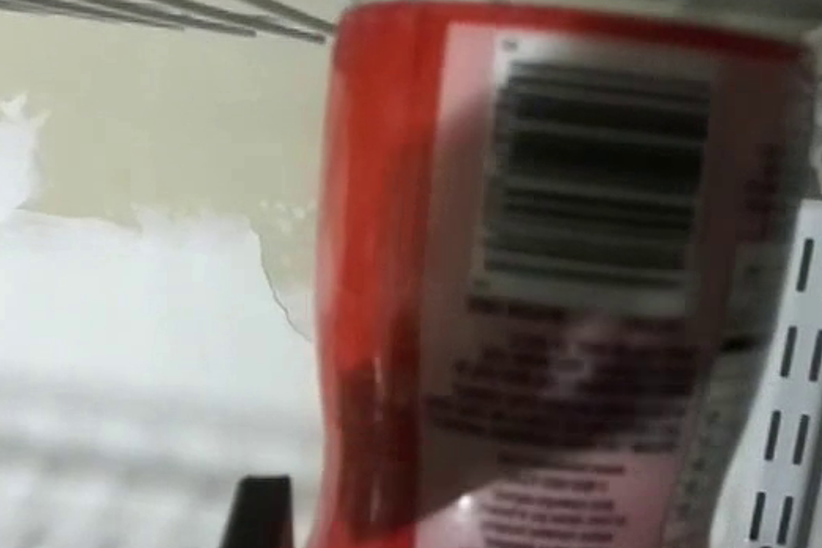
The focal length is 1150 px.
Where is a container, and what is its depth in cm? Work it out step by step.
Position in the image: (556, 389)
Opposite edges: (318, 371), (745, 410)
Apparent size = sqrt((745 - 318)^2 + (410 - 371)^2) = 429 px
True size ≈ 6.1 cm
Depth = focal length * true size / apparent size = 1150 * 6.1 / 429 = 16.4 cm
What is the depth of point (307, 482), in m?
0.482
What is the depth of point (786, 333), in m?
0.426
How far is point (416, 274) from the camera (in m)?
0.153
